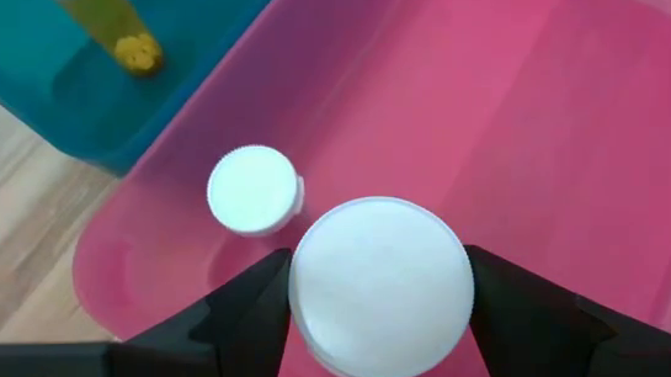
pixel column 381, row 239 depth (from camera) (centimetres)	9.7
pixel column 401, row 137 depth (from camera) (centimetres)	18.8
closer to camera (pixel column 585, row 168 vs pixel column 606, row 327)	pixel column 606, row 327
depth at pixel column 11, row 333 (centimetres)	16.8
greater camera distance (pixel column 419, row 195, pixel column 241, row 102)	pixel column 419, row 195
